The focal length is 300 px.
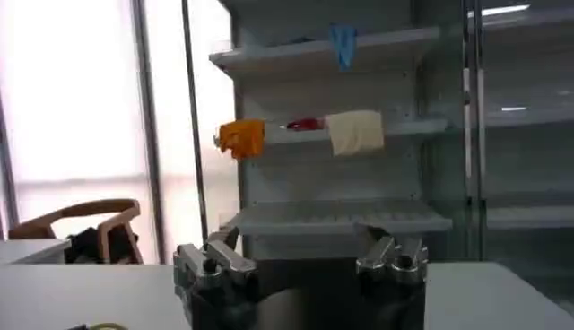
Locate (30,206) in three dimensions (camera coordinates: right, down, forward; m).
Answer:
(-1.908, 0.264, 2.152)

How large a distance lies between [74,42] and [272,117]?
4.966 feet

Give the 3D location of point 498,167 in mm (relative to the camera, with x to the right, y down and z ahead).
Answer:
(944, -15, 1338)

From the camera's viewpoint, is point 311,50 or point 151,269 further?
point 311,50

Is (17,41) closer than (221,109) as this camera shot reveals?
No

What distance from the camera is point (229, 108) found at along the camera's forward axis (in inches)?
69.88

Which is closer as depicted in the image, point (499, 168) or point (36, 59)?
point (499, 168)

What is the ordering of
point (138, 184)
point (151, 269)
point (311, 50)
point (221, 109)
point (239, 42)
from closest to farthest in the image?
point (151, 269) → point (311, 50) → point (239, 42) → point (221, 109) → point (138, 184)

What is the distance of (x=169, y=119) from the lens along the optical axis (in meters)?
1.876

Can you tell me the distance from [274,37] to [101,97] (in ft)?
4.187

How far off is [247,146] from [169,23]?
1.202 m

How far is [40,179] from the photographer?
2.113m

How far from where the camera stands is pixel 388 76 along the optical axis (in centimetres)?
142.5

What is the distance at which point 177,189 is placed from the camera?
6.257 feet

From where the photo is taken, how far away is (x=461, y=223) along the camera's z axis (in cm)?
101.5

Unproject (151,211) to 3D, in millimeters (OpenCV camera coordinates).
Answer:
(-920, 267, 1953)

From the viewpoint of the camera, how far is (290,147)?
1.507m

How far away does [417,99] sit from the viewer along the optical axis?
140.0cm

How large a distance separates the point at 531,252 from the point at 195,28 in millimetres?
2049

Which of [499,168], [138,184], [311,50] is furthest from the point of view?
[138,184]

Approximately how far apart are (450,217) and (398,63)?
707 mm

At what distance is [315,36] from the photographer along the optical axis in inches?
58.37

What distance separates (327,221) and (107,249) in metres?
1.157
